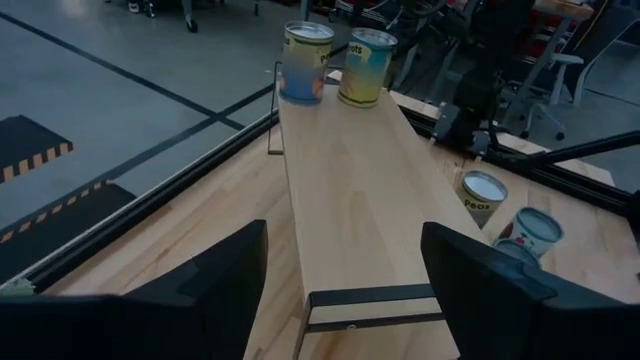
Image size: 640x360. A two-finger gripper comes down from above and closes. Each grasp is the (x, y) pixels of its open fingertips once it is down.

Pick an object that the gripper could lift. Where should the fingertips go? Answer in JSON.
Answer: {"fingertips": [[351, 280], [373, 352]]}

